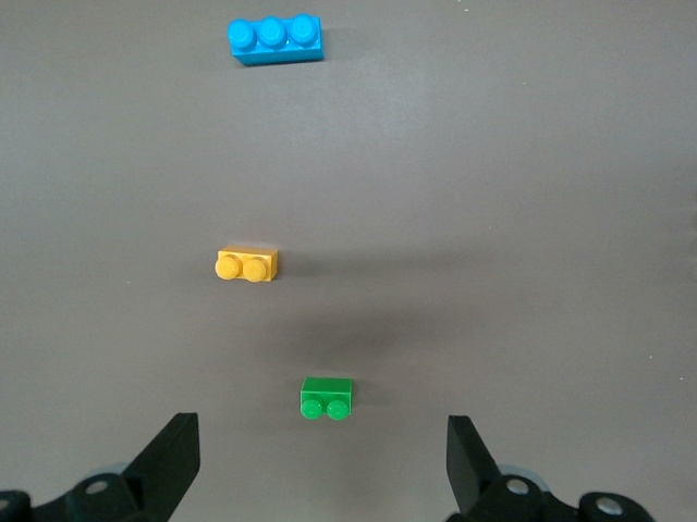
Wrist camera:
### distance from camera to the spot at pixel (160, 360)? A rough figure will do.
559 millimetres

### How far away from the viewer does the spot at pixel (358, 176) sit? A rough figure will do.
498 millimetres

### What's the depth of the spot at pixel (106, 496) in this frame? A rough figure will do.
100 millimetres

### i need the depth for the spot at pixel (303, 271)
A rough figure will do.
527 millimetres

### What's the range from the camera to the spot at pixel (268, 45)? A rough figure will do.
432 millimetres

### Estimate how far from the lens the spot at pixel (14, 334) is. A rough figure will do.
554 millimetres

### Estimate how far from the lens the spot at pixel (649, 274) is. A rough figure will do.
519 millimetres

